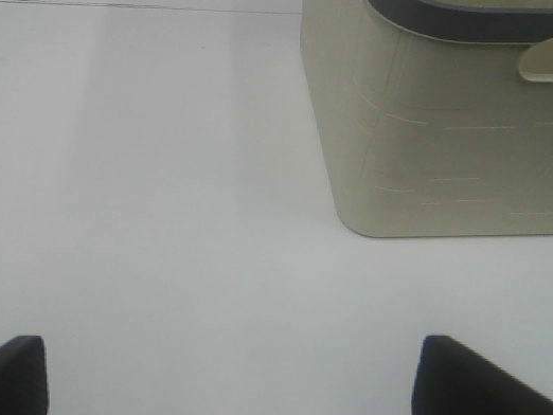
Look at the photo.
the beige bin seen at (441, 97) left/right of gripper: Right.
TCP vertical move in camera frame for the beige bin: Up.
